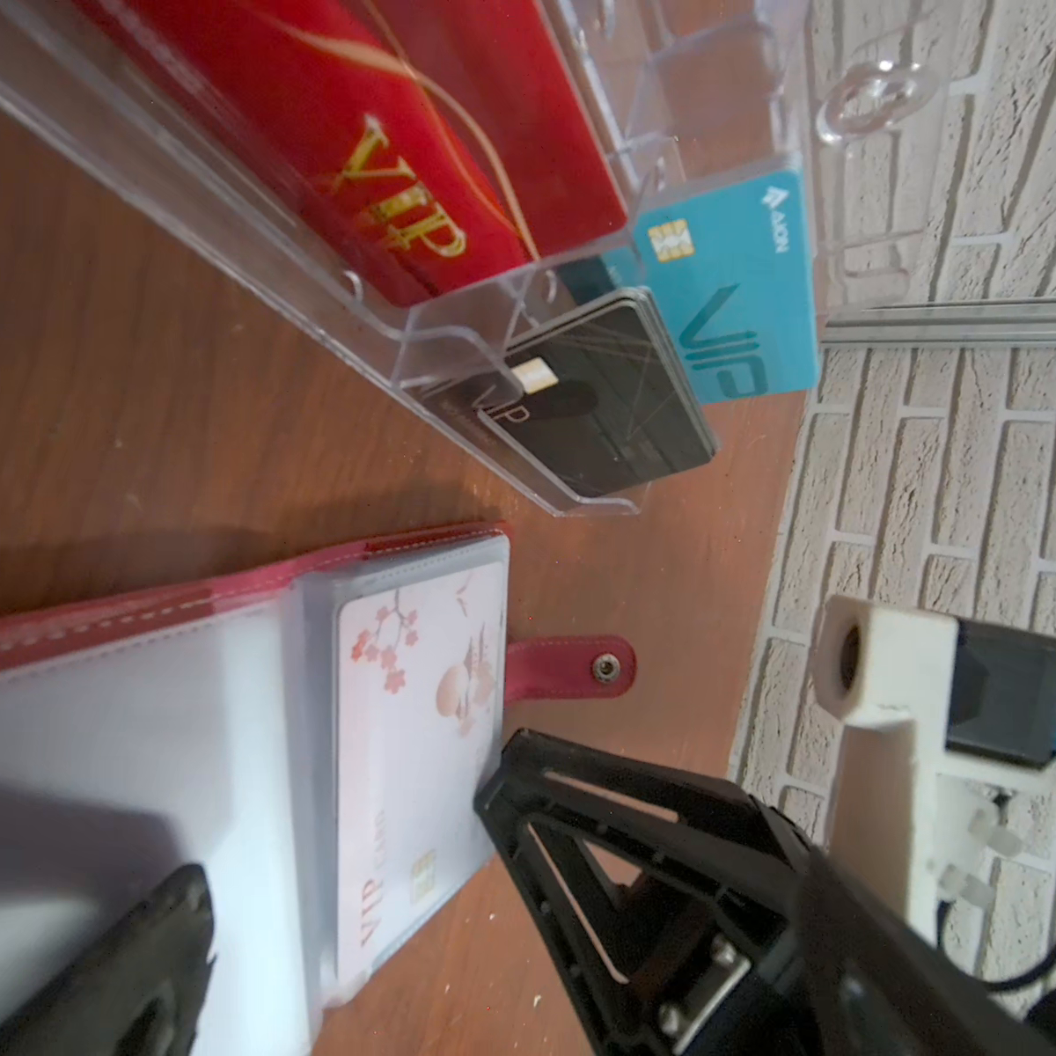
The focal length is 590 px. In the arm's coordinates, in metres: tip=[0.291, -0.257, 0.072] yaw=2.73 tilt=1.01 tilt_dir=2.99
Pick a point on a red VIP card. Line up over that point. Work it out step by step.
Red VIP card: pixel (401, 115)
Where the gripper would land: (318, 798)
Error right in the picture ≈ 0.010 m
Error up in the picture ≈ 0.109 m
Picture right, in the arm's axes = (cos(yaw), sin(yaw)) = (cos(2.73), sin(2.73)) = (-0.916, 0.400)
Picture up, in the arm's axes = (-sin(yaw), cos(yaw)) = (-0.400, -0.916)
Move = error right · picture right + error up · picture up = 0.010 · (-0.916, 0.400) + 0.109 · (-0.400, -0.916) = (-0.053, -0.096) m
Target = tip + move = (0.291, -0.257) + (-0.053, -0.096) = (0.238, -0.353) m
Length of the move = √((-0.053)² + (-0.096)²) = 0.110 m
Lined up before moving (within 0.02 m)? 0.110 ≥ 0.02, so no
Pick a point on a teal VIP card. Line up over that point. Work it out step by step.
Teal VIP card: pixel (718, 261)
Where the gripper would land: (318, 798)
Error right in the picture ≈ 0.083 m
Error up in the picture ≈ 0.100 m
Picture right, in the arm's axes = (cos(yaw), sin(yaw)) = (cos(2.73), sin(2.73)) = (-0.916, 0.400)
Picture up, in the arm's axes = (-sin(yaw), cos(yaw)) = (-0.400, -0.916)
Move = error right · picture right + error up · picture up = 0.083 · (-0.916, 0.400) + 0.100 · (-0.400, -0.916) = (-0.116, -0.058) m
Target = tip + move = (0.291, -0.257) + (-0.116, -0.058) = (0.175, -0.315) m
Length of the move = √((-0.116)² + (-0.058)²) = 0.130 m
Lined up before moving (within 0.02 m)? 0.130 ≥ 0.02, so no
